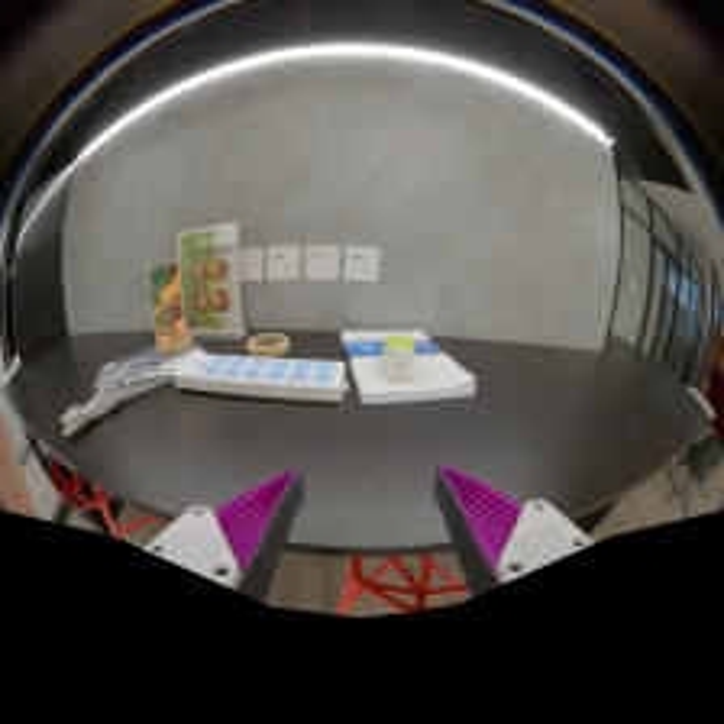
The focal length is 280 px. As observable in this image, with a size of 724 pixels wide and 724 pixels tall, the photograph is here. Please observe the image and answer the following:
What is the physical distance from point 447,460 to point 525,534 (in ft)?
0.956

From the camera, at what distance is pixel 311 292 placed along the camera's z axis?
2.410ft

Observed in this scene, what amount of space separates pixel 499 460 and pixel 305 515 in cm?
26.4

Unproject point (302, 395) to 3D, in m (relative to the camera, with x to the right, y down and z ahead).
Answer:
(-0.099, 0.057, 0.457)

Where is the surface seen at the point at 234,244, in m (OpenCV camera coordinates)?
(-0.323, -0.296, 0.618)

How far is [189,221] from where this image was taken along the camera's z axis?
2.067ft

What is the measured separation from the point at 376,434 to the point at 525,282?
66.0 cm

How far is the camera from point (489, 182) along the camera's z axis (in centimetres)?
60.4

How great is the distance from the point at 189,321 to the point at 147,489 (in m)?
0.593

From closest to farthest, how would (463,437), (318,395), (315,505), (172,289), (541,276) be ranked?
(315,505), (463,437), (318,395), (172,289), (541,276)

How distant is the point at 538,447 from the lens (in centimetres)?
35.9

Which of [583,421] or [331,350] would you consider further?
[331,350]

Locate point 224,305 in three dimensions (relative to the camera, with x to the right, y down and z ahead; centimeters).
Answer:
(-37.1, -15.0, 68.9)

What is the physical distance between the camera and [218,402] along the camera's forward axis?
1.456 feet

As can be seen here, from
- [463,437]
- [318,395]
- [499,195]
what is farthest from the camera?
[499,195]

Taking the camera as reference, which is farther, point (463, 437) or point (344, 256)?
point (344, 256)

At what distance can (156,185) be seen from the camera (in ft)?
1.849

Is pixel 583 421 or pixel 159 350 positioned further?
pixel 159 350

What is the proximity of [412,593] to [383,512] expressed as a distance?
286 mm

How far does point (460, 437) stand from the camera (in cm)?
39.0

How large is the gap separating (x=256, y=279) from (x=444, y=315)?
528 millimetres

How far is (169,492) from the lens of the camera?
0.254 metres

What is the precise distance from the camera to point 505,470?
32.6cm
